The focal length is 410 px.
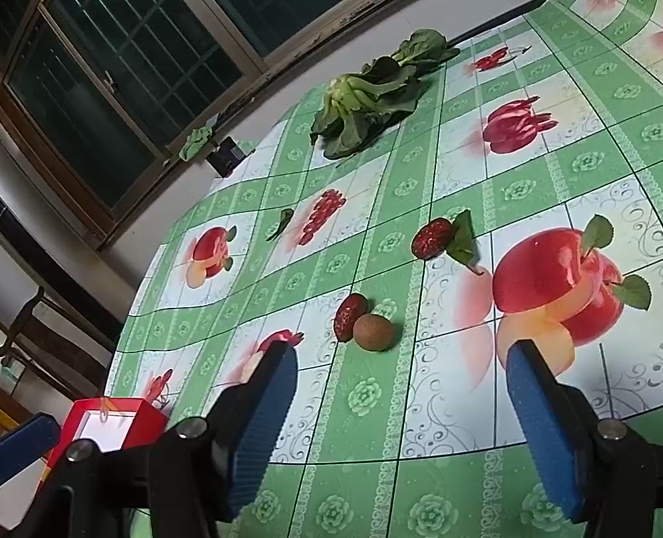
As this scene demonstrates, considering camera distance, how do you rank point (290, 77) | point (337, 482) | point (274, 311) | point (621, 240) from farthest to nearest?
point (290, 77) > point (274, 311) > point (337, 482) > point (621, 240)

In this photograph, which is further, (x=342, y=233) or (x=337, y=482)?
(x=342, y=233)

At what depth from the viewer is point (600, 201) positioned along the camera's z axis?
185 mm

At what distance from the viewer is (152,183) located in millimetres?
1759

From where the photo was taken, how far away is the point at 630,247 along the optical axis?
0.15 m

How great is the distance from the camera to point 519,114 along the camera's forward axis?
30.2cm

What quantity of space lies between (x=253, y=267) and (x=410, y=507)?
348mm

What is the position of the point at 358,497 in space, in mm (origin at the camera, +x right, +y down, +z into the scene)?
(9, 107, 171)

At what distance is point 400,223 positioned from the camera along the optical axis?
0.31 metres

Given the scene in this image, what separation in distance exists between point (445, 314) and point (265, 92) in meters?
1.36

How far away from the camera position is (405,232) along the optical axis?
0.29 meters

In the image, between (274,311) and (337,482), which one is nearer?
(337,482)

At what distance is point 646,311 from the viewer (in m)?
0.13

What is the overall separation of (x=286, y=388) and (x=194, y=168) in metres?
1.70

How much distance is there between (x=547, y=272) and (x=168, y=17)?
1.85 m

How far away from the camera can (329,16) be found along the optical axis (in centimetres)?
127.3

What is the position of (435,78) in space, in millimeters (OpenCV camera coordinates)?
(140, -269, 518)
